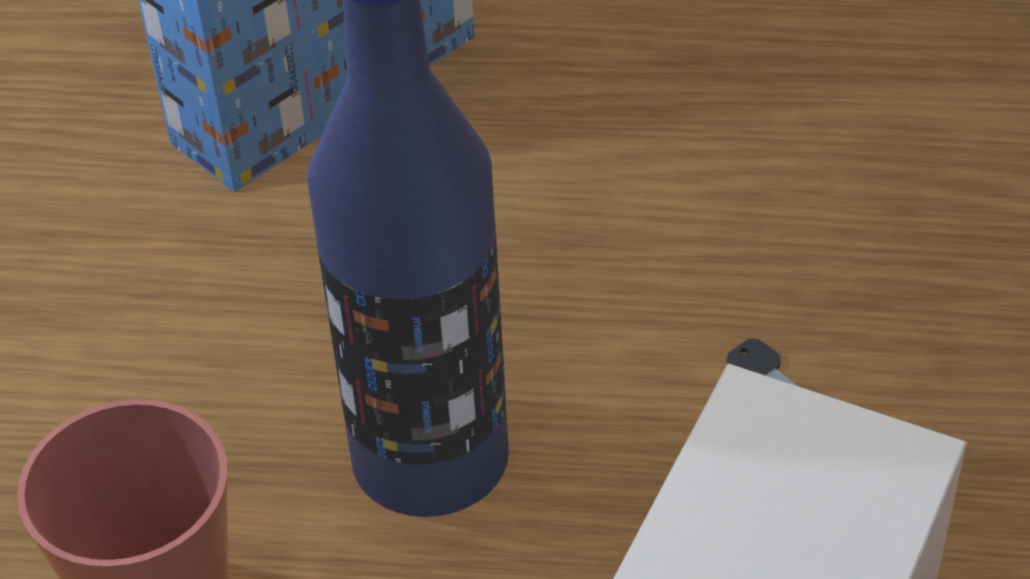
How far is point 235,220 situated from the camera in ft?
3.425

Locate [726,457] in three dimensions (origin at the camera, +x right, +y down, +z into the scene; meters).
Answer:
(0.087, 0.069, 0.798)

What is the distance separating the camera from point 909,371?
37.60 inches

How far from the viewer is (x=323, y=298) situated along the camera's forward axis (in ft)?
3.288

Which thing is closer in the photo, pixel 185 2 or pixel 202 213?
pixel 185 2

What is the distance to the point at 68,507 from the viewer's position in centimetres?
84.3

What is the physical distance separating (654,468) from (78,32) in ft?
1.543

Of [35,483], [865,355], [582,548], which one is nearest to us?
[35,483]

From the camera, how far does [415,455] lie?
0.871m

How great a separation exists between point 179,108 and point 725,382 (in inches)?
14.91

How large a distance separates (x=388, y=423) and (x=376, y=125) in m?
0.163

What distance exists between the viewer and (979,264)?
100.3 cm

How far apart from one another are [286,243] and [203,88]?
0.092m

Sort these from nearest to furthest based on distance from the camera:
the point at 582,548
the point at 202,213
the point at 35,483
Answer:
1. the point at 35,483
2. the point at 582,548
3. the point at 202,213

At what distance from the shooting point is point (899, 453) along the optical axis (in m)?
0.796

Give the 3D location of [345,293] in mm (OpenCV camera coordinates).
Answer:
(-70, 2, 806)

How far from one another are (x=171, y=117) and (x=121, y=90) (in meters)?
0.071

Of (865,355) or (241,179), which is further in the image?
(241,179)

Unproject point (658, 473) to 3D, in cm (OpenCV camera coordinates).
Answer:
(6.8, 8.7, 91.7)

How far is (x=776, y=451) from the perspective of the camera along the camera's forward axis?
2.621ft

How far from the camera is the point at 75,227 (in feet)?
3.427

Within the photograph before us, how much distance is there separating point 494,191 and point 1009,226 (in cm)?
27.4

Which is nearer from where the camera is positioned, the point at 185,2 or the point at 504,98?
the point at 185,2
